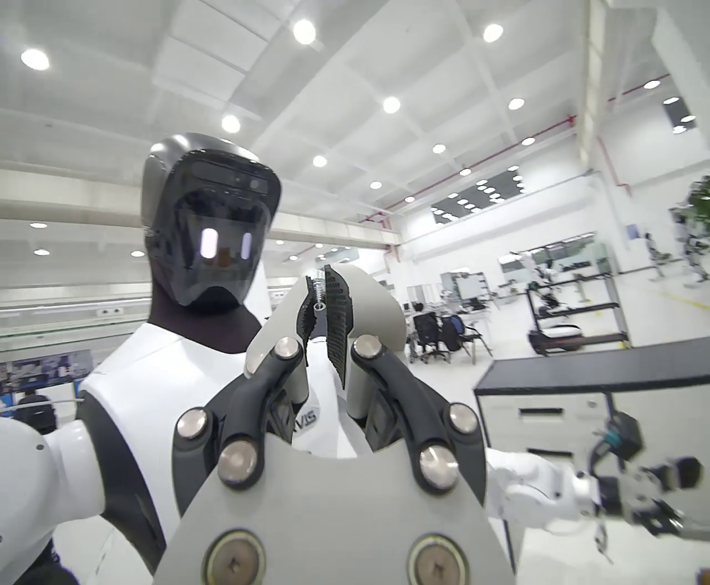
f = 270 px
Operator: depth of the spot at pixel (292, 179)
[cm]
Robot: 555
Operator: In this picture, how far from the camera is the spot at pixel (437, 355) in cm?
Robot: 478
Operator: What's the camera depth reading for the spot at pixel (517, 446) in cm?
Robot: 80
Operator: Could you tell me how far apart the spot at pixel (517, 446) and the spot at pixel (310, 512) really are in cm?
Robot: 104
